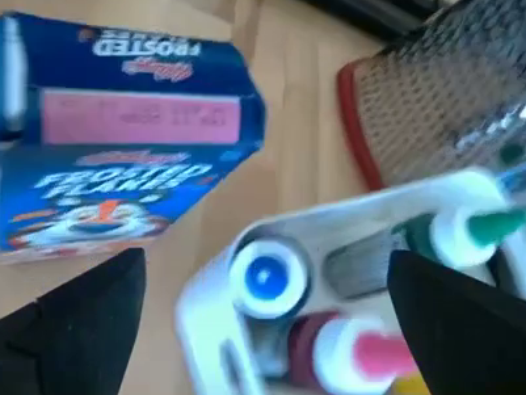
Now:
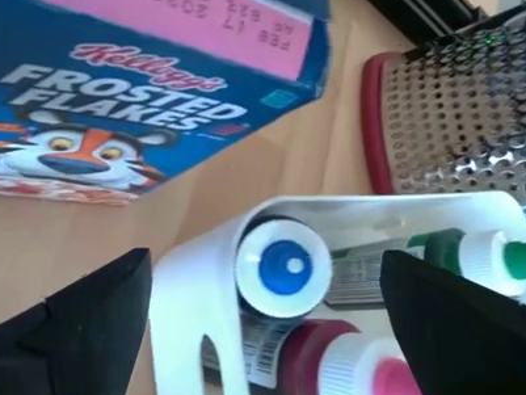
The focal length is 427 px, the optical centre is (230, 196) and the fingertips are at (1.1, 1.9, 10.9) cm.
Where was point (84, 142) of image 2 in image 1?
[101, 210]
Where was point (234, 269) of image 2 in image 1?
[230, 286]
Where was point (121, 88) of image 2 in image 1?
[116, 173]
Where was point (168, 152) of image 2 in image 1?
[165, 204]
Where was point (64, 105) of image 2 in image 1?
[80, 191]
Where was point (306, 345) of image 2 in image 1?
[302, 335]
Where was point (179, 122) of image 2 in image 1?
[165, 184]
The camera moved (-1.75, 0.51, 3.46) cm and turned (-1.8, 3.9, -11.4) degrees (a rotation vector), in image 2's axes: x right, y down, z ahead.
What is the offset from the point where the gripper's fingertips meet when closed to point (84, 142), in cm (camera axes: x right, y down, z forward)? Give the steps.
In image 1: (101, 210)
Lens distortion: small
With the camera's turn undone = (101, 210) rotated by (1.8, -3.9, 11.4) degrees = (70, 168)
Shift in y = 168 - 142 = 26 px
Pixels from centre = 168 - 196 = -28 px
Depth = (focal length × move down - pixels from centre × move ahead) / shift = (427 × 0.51 - (-28) × 3.46) / 26 = (217.77 - (-96.88)) / 26 = 314.65 / 26 = 12.1 cm
Right of the camera = (x - centre x) × depth / focal length = (84 - 230) × 12.1 / 427 = -4.1 cm
Down from the camera = (y - centre y) × depth / focal length = (142 - 196) × 12.1 / 427 = -1.5 cm
Offset = (right, down, depth) - fingertips = (-4.1, -1.5, 12.1) - (1.1, 1.9, 10.9) = (-5.2, -3.4, 1.2) cm
Would closing now pinch that exact spot? no
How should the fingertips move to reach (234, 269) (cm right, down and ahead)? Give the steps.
In image 1: (230, 286)
Lens distortion: small
With the camera's turn undone = (230, 286) rotated by (1.8, -3.9, 11.4) degrees = (185, 268)
Shift in x = 185 - 234 = -49 px
Pixels from centre = 185 - 230 = -45 px
Depth = (focal length × move right - pixels from centre × move ahead) / shift = (427 × (-1.75) - (-45) × 3.46) / (-49) = (-747.25 - (-155.7)) / (-49) = -591.55 / (-49) = 12.1 cm
Right of the camera = (x - centre x) × depth / focal length = (234 - 230) × 12.1 / 427 = 0.1 cm
Down from the camera = (y - centre y) × depth / focal length = (269 - 196) × 12.1 / 427 = 2.1 cm
Offset = (right, down, depth) - fingertips = (0.1, 2.1, 12.1) - (1.1, 1.9, 10.9) = (-1.0, 0.2, 1.2) cm
Would closing now pinch that exact spot? maybe
